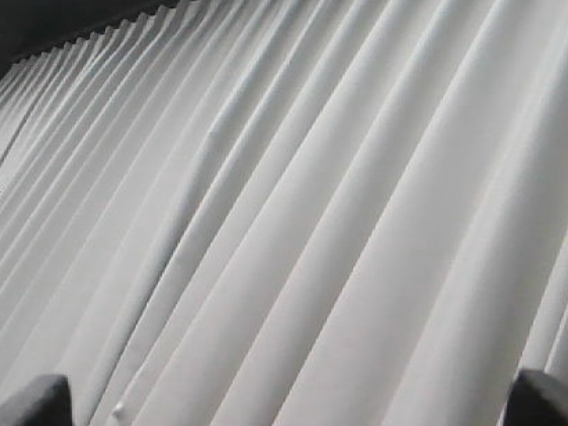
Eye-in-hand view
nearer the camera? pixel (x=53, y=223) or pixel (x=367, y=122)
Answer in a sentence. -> The nearer one is pixel (x=367, y=122).
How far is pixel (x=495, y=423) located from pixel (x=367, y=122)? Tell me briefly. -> Best guess: 0.66 metres.
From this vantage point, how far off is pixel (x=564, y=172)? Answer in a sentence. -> That's 0.88 metres.
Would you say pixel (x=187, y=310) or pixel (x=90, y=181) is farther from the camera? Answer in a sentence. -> Pixel (x=90, y=181) is further away.
